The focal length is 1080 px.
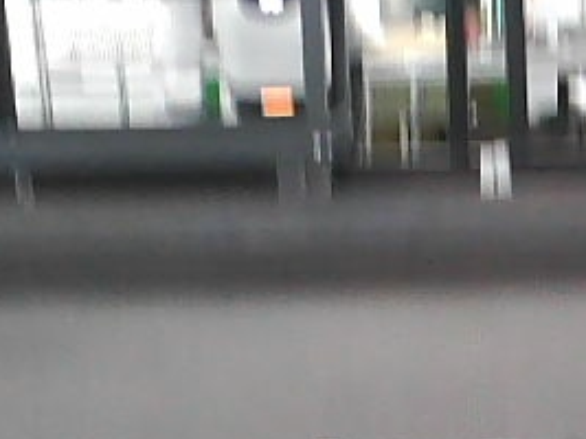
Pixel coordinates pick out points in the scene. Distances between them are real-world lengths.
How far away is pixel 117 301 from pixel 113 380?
0.743 ft

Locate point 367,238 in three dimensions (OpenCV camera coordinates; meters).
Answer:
(0.068, 0.017, 0.990)

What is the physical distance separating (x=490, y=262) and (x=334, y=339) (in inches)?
7.88

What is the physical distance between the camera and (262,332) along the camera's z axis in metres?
0.88

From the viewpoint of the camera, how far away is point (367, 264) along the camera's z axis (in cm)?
99.8

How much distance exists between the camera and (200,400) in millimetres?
740

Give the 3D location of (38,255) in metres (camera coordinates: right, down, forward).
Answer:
(-0.235, 0.034, 1.058)

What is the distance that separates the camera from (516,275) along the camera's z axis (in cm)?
98.4

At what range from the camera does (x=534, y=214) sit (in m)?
0.96

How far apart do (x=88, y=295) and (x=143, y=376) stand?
271 mm

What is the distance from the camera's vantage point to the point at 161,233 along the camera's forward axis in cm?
101.9

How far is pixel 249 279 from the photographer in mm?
1020

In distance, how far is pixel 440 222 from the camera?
3.208 feet

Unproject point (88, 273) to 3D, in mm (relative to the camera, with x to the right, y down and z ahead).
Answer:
(-189, 51, 1057)

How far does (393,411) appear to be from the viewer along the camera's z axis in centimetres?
70.2
